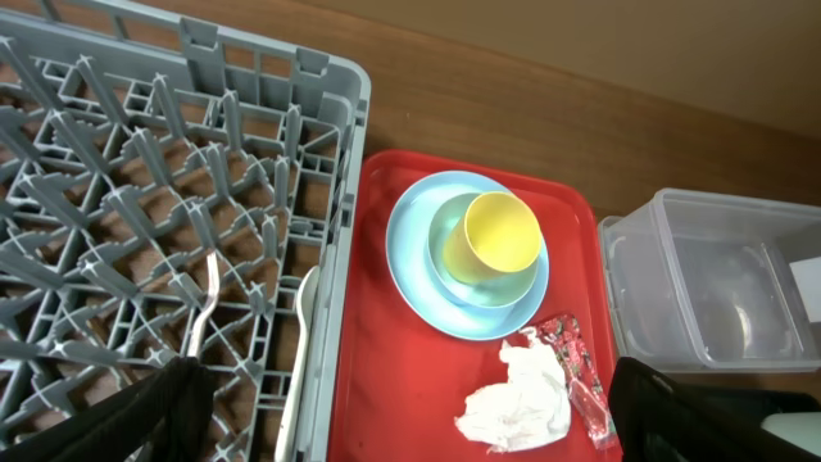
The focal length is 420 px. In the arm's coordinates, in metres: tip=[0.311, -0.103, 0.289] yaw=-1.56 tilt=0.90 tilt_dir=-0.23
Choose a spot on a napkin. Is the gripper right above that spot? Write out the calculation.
Napkin: at (515, 419)
Spot straight below the gripper: (318, 399)
Offset right in the picture: about 0.178 m
Offset up in the picture: about -0.013 m
Picture right, in the arm's axes = (cos(yaw), sin(yaw)) = (cos(-1.56), sin(-1.56)) = (0.011, -1.000)
Picture up, in the arm's axes = (-sin(yaw), cos(yaw)) = (1.000, 0.011)
Move = offset right * picture right + offset up * picture up = 0.178 * (0.011, -1.000) + (-0.013) * (1.000, 0.011) = (-0.011, -0.178) m
Goal = tip + move = (0.311, -0.103) + (-0.011, -0.178) = (0.300, -0.281) m
Length of the move = sqrt((-0.011)^2 + (-0.178)^2) = 0.178 m
Lined up (within 0.02 m)? 0.178 >= 0.02, so no
